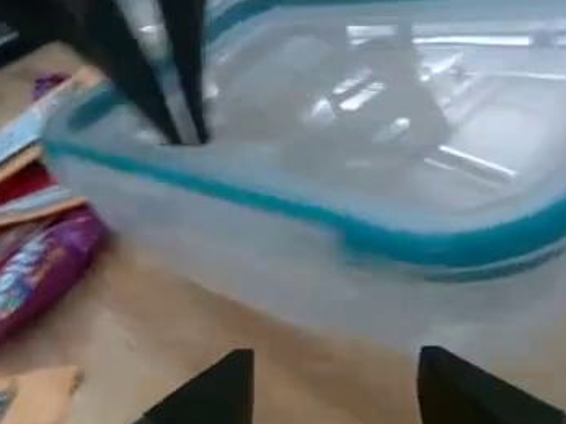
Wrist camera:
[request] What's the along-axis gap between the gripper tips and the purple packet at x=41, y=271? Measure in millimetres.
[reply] 104
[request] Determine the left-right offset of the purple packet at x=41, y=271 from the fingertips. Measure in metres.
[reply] 0.109 to the left
